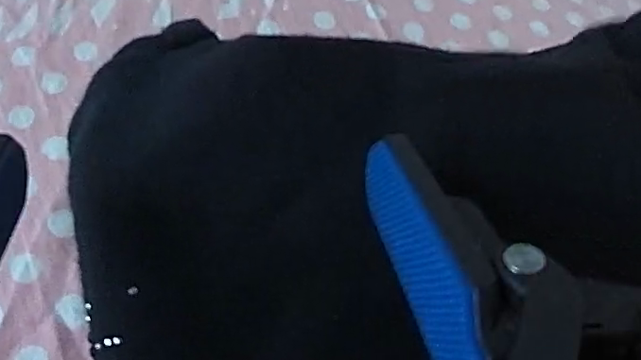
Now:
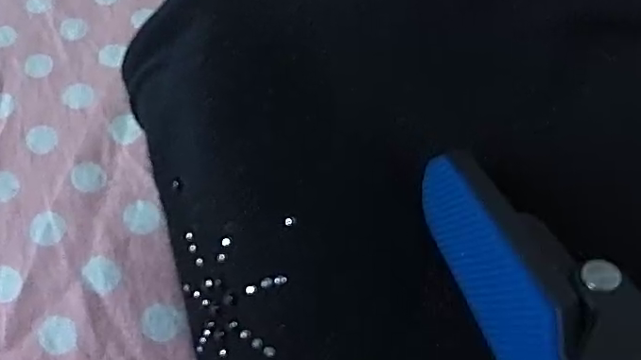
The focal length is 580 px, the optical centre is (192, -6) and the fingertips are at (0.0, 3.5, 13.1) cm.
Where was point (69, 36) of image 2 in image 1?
[50, 89]
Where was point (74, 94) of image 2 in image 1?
[52, 145]
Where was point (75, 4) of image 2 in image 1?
[56, 58]
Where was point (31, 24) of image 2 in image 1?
[15, 76]
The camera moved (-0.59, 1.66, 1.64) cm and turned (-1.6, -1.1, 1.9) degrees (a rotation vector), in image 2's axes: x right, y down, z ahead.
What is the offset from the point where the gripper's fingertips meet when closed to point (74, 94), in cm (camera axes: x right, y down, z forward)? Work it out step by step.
Same point in image 1: (52, 145)
Lens distortion: too large to triangulate
Estimated depth ≈ 17.4 cm
Right of the camera = (x - centre x) × depth / focal length = (74 - 192) × 17.4 / 580 = -3.5 cm
Down from the camera = (y - centre y) × depth / focal length = (94 - (-6)) × 17.4 / 580 = 3.0 cm
From the fingertips = (right, down, depth) - fingertips = (-3.5, 3.0, 17.4) - (0.0, 3.5, 13.1) = (-3.5, -0.5, 4.3) cm
Between the fingers? no
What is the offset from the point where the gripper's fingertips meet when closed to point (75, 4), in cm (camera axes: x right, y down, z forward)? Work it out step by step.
Same point in image 1: (56, 58)
Lens distortion: small
Without the rotation = (56, 58) rotated by (1.6, 1.1, -1.9) degrees = (70, 46)
Disparity in y = 46 - 4 = 42 px
Pixels from centre = 46 - (-6) = 52 px
Depth = (focal length × move down - pixels from centre × move ahead) / disparity = (580 × 1.66 - 52 × 1.64) / 42 = (962.8 - 85.28) / 42 = 877.52 / 42 = 20.9 cm
Right of the camera = (x - centre x) × depth / focal length = (75 - 192) × 20.9 / 580 = -4.2 cm
Down from the camera = (y - centre y) × depth / focal length = (4 - (-6)) × 20.9 / 580 = 0.4 cm
From the fingertips = (right, down, depth) - fingertips = (-4.2, 0.4, 20.9) - (0.0, 3.5, 13.1) = (-4.2, -3.1, 7.8) cm
Between the fingers? no
